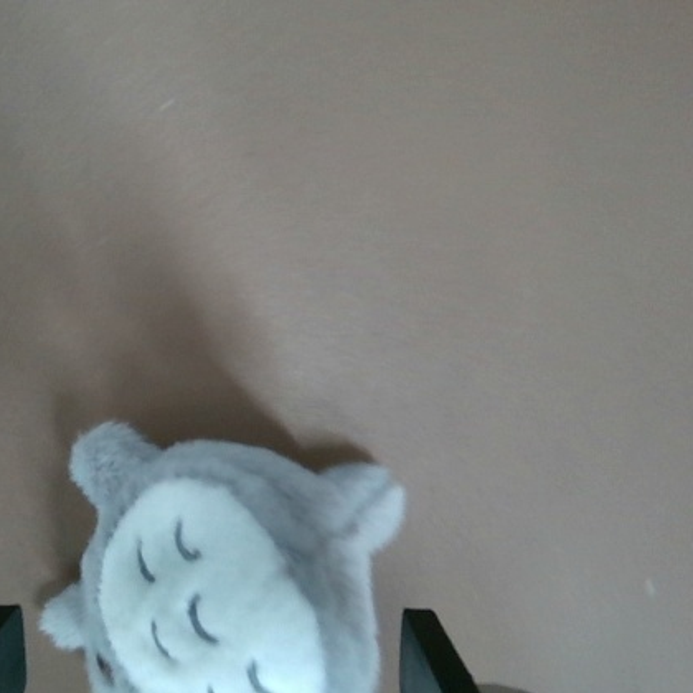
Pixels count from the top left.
**Question:** what move, relative to the hand itself, reaches the plush toy
Measure in meters. No need to be exact.
**Answer:** right by 0.00 meters, then up by 0.01 meters, then back by 0.01 meters

